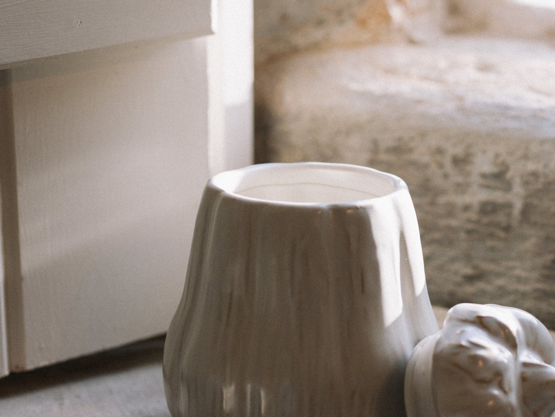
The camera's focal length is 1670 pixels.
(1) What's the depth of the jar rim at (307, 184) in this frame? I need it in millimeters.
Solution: 922 mm
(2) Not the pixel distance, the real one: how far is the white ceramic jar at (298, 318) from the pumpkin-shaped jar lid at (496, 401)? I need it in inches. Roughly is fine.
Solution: 4 in
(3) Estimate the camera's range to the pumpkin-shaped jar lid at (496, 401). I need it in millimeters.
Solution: 814 mm
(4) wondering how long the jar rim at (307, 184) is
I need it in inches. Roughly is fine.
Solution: 4 in
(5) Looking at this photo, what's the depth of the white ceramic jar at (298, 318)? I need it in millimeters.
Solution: 842 mm
